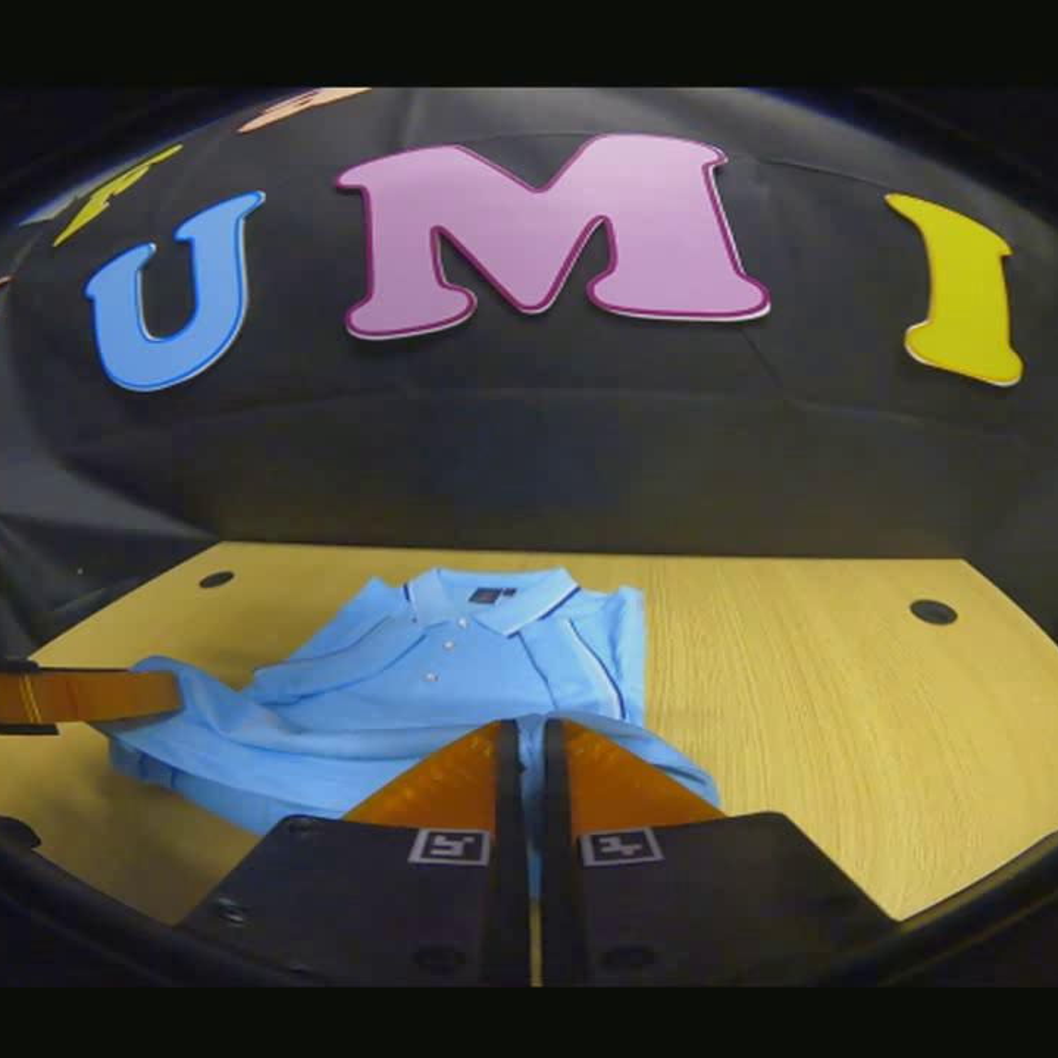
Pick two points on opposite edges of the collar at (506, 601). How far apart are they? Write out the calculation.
Physical size ≈ 15.4 cm
Edges: (410, 603), (562, 601)
Apparent size = √((562 - 410)² + (603 - 601)²) = 152 px
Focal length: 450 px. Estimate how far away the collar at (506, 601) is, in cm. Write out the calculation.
Depth = focal length × physical size / apparent size = 450 × 15.4 / 152 = 45.6 cm
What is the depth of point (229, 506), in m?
0.577
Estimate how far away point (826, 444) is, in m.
0.365
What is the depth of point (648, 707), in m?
0.300
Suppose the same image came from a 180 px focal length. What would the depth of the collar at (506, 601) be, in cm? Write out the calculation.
Depth = focal length × physical size / apparent size = 180 × 15.4 / 152 = 18.2 cm
